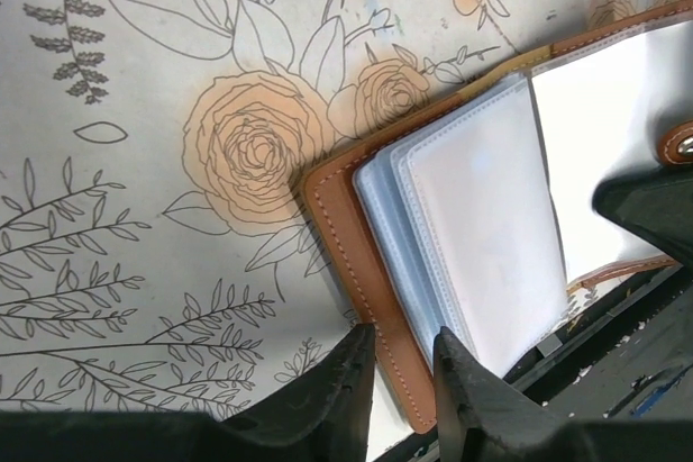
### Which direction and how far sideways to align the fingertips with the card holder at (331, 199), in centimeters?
My estimate is 1.9 centimeters to the left.

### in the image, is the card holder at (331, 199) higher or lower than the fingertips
In the image, the card holder at (331, 199) appears higher than the fingertips.

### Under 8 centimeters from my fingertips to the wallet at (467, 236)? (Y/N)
Y

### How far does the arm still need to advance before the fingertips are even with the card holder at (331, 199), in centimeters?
That'd be 1.8 centimeters.

